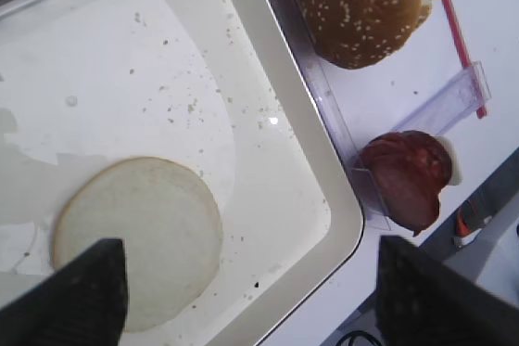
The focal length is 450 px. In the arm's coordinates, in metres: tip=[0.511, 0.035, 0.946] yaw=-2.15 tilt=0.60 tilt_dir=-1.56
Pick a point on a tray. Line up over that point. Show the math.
Tray: at (117, 62)
Spot straight below the gripper: (111, 201)
Error right in the image ≈ 0.005 m
Error up in the image ≈ 0.077 m
Image right, in the arm's axes = (cos(yaw), sin(yaw)) = (cos(-2.15), sin(-2.15)) = (-0.547, -0.837)
Image up, in the arm's axes = (-sin(yaw), cos(yaw)) = (0.837, -0.547)
Move = error right · image right + error up · image up = 0.005 · (-0.547, -0.837) + 0.077 · (0.837, -0.547) = (0.062, -0.046) m
Target = tip + move = (0.511, 0.035) + (0.062, -0.046) = (0.573, -0.011) m
Length of the move = √(0.062² + (-0.046)²) = 0.077 m
Lined up before the move (within 0.02 m)? 0.077 ≥ 0.02, so no
